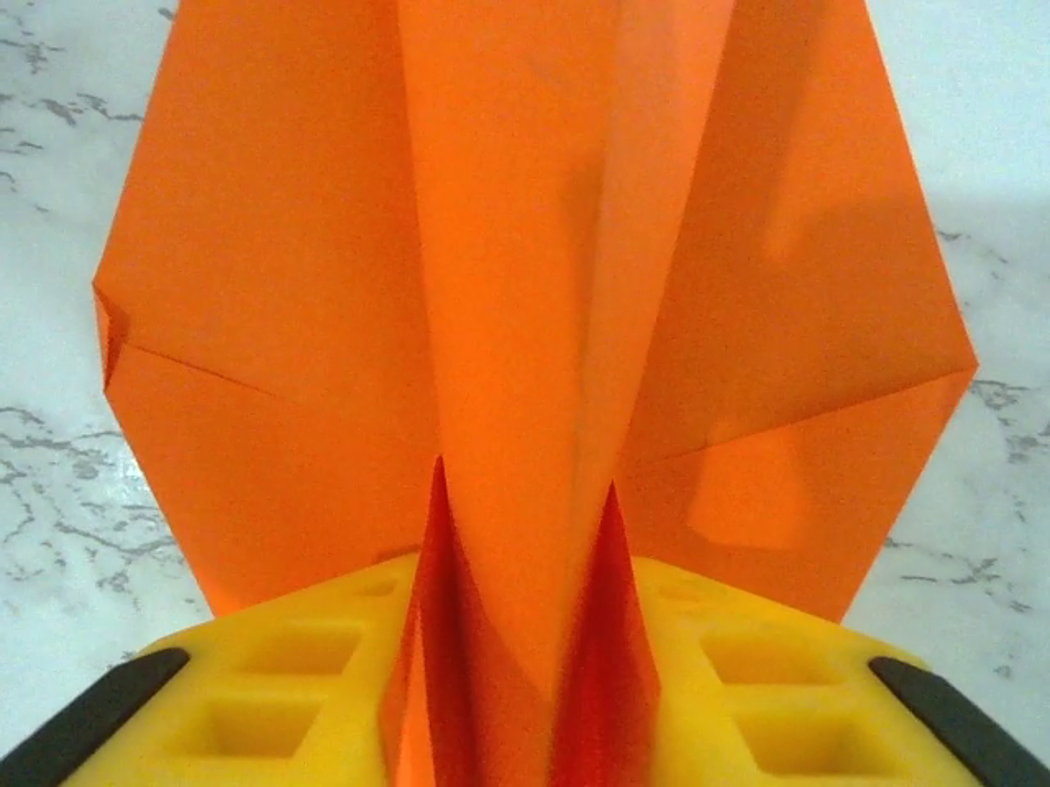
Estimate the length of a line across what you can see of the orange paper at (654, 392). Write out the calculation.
Physical size ≈ 12.5 cm
Opposite edges: (107, 392), (960, 392)
Size in the image = 960 - 107 = 853 px
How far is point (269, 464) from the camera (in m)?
0.09
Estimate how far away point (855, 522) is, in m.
0.09
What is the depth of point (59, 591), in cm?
9.4
